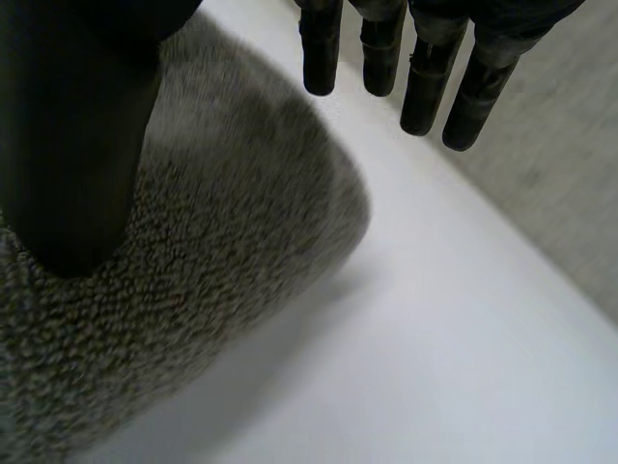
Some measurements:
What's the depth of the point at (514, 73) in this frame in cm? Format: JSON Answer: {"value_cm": 56.7}
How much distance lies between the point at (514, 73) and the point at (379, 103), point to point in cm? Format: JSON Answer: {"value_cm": 20.8}
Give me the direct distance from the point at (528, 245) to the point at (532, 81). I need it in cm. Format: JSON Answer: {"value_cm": 24.3}
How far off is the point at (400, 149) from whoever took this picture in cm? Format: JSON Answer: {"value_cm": 56.3}
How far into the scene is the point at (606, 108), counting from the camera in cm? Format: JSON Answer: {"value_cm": 51.0}
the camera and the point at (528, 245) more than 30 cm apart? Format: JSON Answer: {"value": true}
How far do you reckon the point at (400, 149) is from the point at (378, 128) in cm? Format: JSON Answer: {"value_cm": 4.7}
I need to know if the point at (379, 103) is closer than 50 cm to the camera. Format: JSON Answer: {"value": false}
